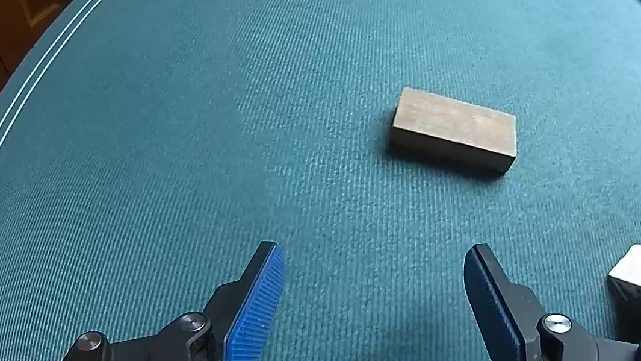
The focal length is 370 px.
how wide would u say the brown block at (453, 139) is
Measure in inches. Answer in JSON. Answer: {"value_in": 1.2}
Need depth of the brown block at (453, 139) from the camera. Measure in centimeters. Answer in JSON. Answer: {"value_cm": 16.5}
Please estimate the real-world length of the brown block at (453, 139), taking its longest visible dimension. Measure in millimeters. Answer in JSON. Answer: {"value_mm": 60}
